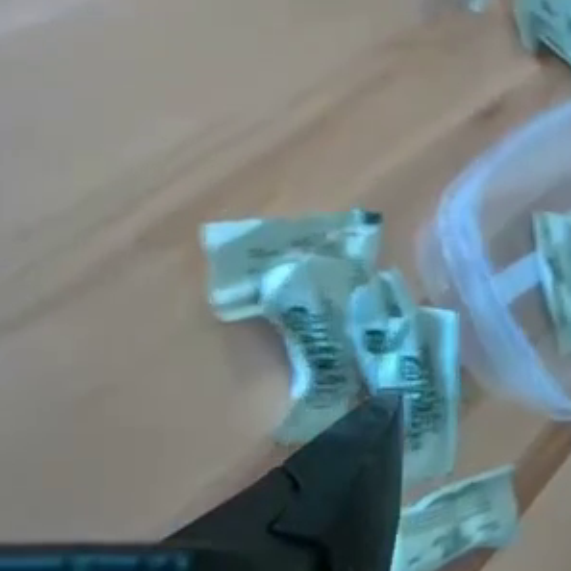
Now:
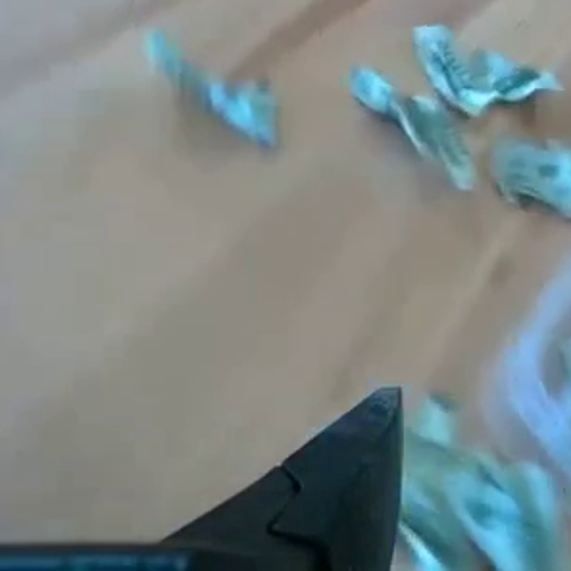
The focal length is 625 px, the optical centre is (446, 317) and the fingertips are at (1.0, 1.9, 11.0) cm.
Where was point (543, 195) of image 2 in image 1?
[566, 52]
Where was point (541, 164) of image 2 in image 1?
out of view
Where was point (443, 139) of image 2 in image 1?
out of view
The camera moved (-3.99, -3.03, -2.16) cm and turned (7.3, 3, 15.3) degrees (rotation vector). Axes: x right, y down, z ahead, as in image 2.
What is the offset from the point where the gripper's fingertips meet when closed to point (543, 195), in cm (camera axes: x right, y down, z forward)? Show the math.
Same point in image 1: (566, 52)
Lens distortion: small
Corrected for the turn = (566, 52) rotated by (-7.3, -3, -15.3) degrees = (468, 125)
Parallax in x = 468 − 543 = -75 px
Pixels from centre = 468 − 446 = 22 px
Depth = (focal length × move right − pixels from centre × move ahead) ÷ parallax = (625 × (-3.99) − 22 × (-2.16)) ÷ (-75) = (-2493.75 − (-47.52)) ÷ (-75) = -2446.23 ÷ (-75) = 32.6 cm
Right of the camera = (x − centre x) × depth ÷ focal length = (543 − 446) × 32.6 ÷ 625 = 5.1 cm
Down from the camera = (y − centre y) × depth ÷ focal length = (195 − 317) × 32.6 ÷ 625 = -6.4 cm
From the fingertips = (right, down, depth) − fingertips = (5.1, -6.4, 32.6) − (1.0, 1.9, 11.0) = (4.1, -8.3, 21.6) cm
Between the fingers? no
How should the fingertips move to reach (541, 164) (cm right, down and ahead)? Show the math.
Same point in image 1: out of view, so can't triangulate
Depth ≈ 32.4 cm
Right of the camera = (x − centre x) × depth ÷ focal length = (541 − 446) × 32.4 ÷ 625 = 4.9 cm
Down from the camera = (y − centre y) × depth ÷ focal length = (164 − 317) × 32.4 ÷ 625 = -7.9 cm
From the fingertips = (right, down, depth) − fingertips = (4.9, -7.9, 32.4) − (1.0, 1.9, 11.0) = (3.9, -9.8, 21.4) cm
Between the fingers? no
